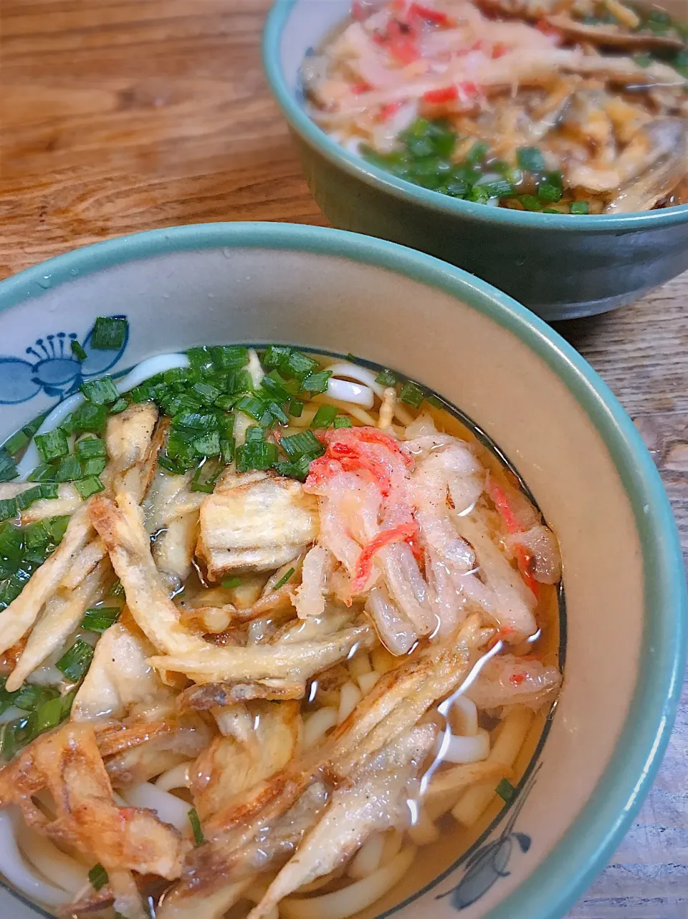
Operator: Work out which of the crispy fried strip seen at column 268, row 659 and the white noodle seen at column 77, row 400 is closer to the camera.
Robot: Should be the crispy fried strip.
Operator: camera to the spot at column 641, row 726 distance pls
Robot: Depth: 18.1 cm.
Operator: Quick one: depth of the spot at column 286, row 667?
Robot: It's roughly 21.9 cm from the lens.
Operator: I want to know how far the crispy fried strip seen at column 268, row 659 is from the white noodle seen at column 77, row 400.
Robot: Estimated: 9.0 cm.
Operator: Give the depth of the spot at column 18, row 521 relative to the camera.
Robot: 24.3 cm, roughly.
